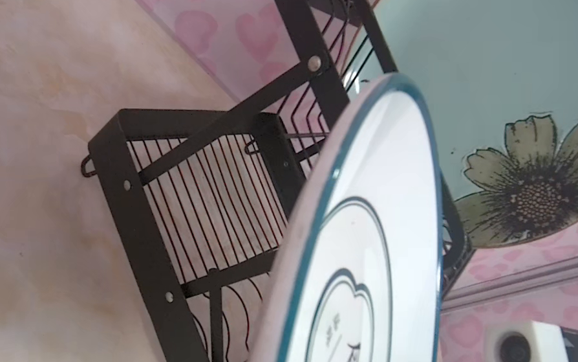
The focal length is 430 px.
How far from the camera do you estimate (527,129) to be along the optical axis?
1.116ft

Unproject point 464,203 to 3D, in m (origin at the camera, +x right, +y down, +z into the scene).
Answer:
(0.133, 0.020, 0.362)

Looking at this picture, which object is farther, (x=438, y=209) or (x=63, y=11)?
(x=63, y=11)

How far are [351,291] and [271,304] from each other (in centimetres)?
8.8

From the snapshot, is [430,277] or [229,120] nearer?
[430,277]

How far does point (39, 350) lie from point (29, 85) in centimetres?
22.3

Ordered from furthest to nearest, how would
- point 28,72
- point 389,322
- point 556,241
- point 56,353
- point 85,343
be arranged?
point 556,241 > point 28,72 > point 85,343 > point 56,353 > point 389,322

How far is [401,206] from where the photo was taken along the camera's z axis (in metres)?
0.19

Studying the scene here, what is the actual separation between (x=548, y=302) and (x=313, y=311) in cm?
95.9

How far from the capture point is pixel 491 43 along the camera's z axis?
346mm

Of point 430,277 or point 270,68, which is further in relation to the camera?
point 270,68

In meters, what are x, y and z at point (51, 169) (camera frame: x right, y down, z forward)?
(-0.211, -0.009, 0.361)

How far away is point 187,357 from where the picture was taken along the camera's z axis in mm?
337

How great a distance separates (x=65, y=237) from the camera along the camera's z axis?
0.35 m

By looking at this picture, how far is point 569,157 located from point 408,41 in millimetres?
134

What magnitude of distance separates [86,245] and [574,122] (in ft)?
1.22

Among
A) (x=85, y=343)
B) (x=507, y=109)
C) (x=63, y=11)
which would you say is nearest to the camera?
(x=85, y=343)

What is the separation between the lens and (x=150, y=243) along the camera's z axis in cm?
34.6

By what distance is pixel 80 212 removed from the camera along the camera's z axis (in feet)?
1.21

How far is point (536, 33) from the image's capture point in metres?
0.32

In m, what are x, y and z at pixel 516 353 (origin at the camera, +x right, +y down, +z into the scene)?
(0.122, 0.089, 0.247)

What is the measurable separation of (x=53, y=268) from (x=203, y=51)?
40.1 centimetres

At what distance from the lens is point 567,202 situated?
335 mm
